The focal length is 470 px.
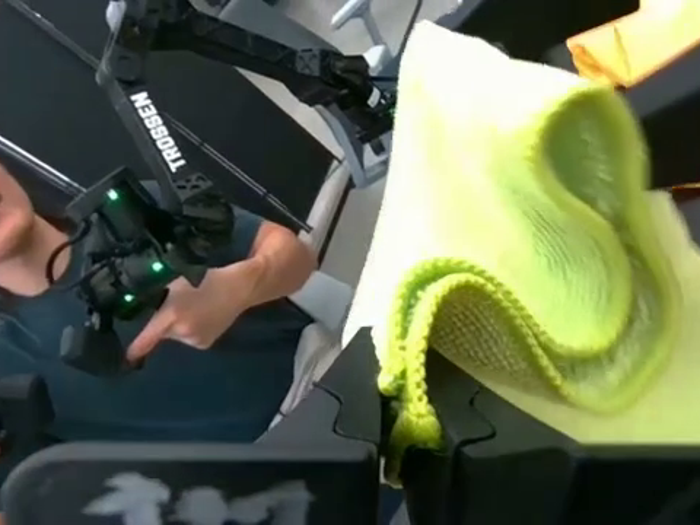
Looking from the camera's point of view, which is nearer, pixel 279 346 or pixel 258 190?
pixel 279 346

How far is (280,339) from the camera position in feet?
3.063

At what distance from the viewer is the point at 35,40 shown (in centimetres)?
169.7

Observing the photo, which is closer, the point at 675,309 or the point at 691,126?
the point at 691,126

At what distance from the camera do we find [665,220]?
0.372 ft

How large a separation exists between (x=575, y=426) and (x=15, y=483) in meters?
0.114

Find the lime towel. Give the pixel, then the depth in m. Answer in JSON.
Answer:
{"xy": [411, 382], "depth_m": 0.077}

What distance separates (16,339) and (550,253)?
0.820 metres

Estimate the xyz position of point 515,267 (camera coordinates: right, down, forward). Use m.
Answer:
(0.039, 0.001, 0.112)

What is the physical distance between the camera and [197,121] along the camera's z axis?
2289mm

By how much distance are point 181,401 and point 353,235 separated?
1.596 metres

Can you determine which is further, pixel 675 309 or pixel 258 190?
pixel 258 190

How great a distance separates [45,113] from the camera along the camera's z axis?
1697 mm

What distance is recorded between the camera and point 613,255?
11.3 cm

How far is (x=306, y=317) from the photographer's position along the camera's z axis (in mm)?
970

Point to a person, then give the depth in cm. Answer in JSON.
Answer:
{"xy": [25, 333], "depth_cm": 70.3}

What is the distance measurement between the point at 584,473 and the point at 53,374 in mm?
827

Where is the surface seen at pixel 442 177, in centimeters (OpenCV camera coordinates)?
(2.4, -2.2, 12.3)

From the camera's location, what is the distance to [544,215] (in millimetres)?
111
